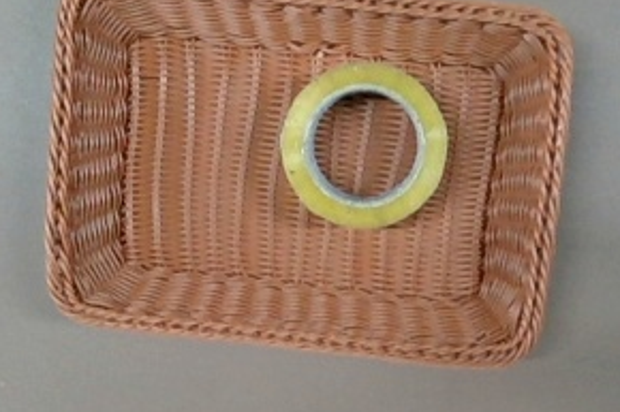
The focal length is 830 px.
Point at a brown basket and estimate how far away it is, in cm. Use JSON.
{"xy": [180, 231], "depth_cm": 62.7}
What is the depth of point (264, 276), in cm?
63.1
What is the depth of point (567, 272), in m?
0.63
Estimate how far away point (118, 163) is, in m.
0.61
